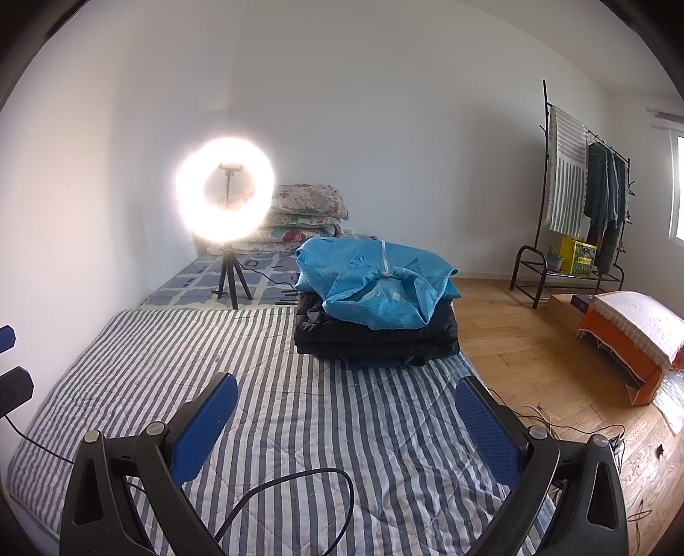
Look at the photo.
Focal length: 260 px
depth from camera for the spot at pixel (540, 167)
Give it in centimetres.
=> 160.2
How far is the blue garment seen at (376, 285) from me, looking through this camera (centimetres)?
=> 46.9
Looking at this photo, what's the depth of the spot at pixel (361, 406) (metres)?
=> 0.427
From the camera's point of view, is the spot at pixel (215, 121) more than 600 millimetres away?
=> yes
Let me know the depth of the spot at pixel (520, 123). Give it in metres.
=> 1.458
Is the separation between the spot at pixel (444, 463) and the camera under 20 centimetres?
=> no
